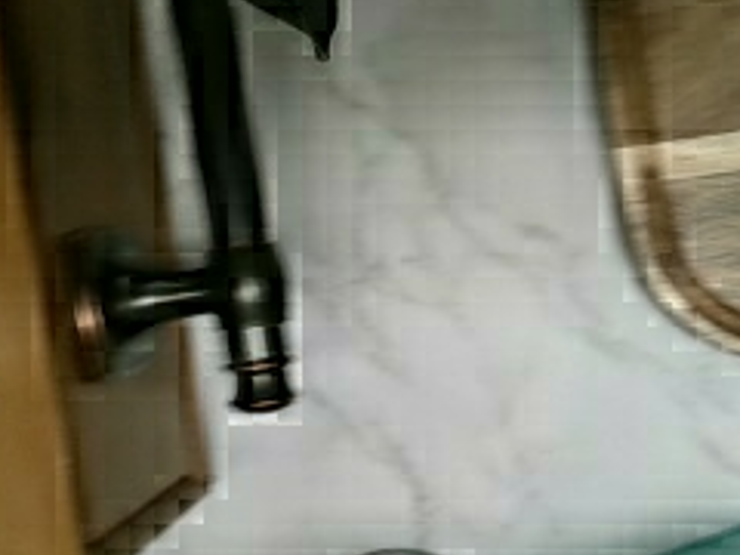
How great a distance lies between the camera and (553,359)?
0.385m

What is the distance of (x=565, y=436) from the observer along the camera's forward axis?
386 millimetres

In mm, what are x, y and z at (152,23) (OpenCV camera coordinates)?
(-92, -107, 399)

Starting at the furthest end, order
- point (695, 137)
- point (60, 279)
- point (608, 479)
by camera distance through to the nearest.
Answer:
point (608, 479)
point (695, 137)
point (60, 279)

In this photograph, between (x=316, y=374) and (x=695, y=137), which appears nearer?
(x=695, y=137)

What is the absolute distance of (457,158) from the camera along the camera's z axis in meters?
0.385

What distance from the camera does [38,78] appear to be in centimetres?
29.8

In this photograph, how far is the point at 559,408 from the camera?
1.265 feet

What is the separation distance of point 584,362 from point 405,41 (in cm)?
14.9

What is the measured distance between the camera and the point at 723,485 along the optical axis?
0.379m

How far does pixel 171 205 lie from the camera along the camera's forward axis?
0.402 metres

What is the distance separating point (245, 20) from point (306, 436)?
0.176 metres

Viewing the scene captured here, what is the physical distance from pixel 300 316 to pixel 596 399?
12.5 cm

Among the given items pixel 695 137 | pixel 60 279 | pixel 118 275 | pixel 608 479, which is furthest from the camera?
pixel 608 479

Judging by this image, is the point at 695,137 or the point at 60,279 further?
the point at 695,137

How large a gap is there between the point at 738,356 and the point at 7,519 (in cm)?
26.9

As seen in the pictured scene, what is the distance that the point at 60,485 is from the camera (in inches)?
11.11

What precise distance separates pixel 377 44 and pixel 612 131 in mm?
101

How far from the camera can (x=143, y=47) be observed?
15.62 inches

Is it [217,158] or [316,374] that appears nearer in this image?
[217,158]

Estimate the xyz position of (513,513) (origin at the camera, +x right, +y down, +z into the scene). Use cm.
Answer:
(5.8, 9.6, 39.1)

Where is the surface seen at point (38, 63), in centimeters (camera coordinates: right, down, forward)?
(-10.4, -6.8, 29.9)

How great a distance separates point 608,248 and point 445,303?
69 mm
